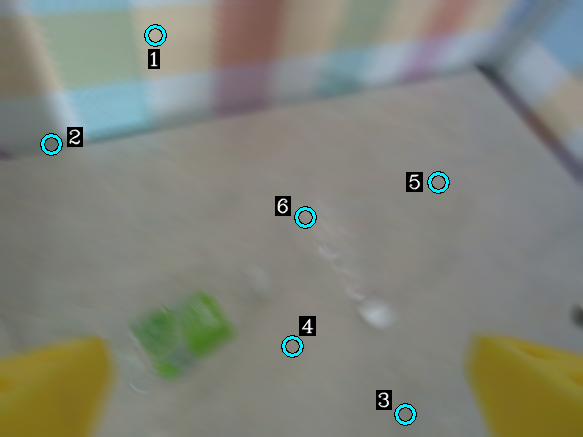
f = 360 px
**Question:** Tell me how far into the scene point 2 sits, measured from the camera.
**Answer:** 44.9 centimetres

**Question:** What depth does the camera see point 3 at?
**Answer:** 38.2 centimetres

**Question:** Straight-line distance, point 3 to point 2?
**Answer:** 52.9 centimetres

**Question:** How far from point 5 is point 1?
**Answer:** 43.7 centimetres

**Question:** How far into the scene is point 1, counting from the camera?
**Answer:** 38.9 centimetres

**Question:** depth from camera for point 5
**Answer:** 55.1 centimetres

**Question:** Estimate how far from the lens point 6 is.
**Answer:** 47.2 centimetres

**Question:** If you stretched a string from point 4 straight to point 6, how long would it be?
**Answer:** 16.5 centimetres

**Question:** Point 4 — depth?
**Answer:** 39.2 centimetres

